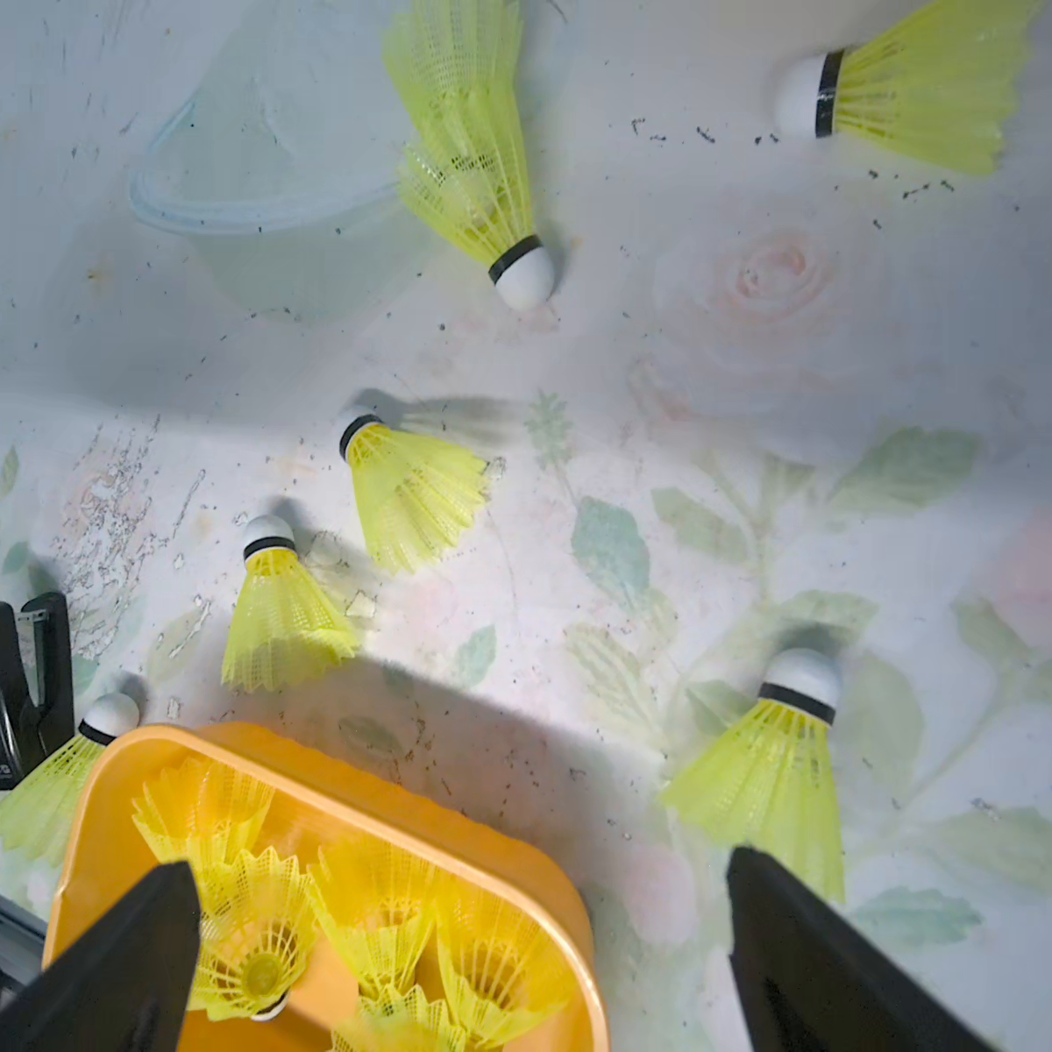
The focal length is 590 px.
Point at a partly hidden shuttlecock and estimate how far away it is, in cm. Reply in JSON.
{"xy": [451, 41], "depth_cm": 26.0}
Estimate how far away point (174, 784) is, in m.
0.289
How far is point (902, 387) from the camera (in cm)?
23.8
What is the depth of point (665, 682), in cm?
26.0
